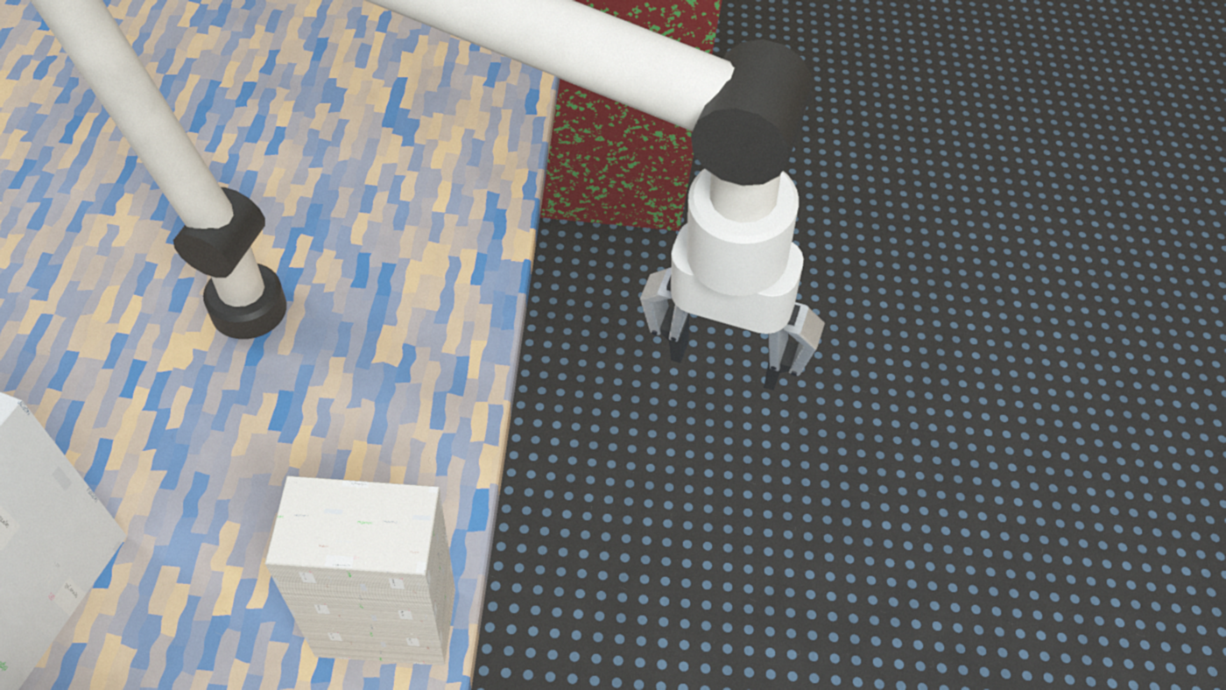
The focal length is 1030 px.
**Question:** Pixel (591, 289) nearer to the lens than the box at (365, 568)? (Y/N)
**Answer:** N

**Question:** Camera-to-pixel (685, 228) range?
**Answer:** Close to 677 mm.

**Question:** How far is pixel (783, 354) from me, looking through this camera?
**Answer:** The camera is 742 mm from pixel (783, 354).

